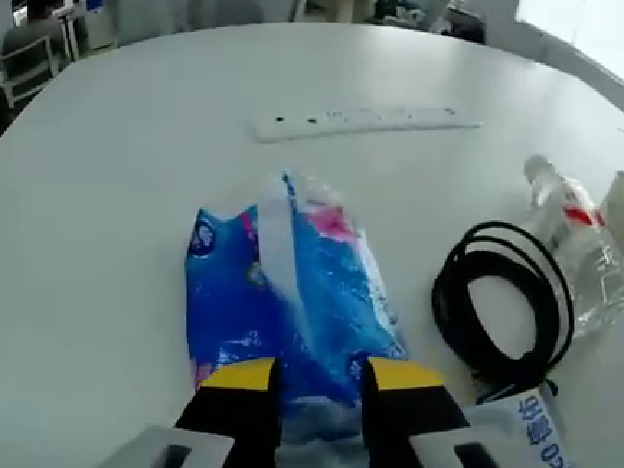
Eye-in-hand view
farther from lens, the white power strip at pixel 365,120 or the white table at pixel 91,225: white power strip
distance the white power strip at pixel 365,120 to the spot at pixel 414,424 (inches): 11.8
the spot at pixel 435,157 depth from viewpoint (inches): 10.6
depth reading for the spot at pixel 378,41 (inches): 20.2
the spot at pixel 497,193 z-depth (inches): 9.4
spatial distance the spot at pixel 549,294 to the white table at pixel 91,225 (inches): 14.9
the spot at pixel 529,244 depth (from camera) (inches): 8.0
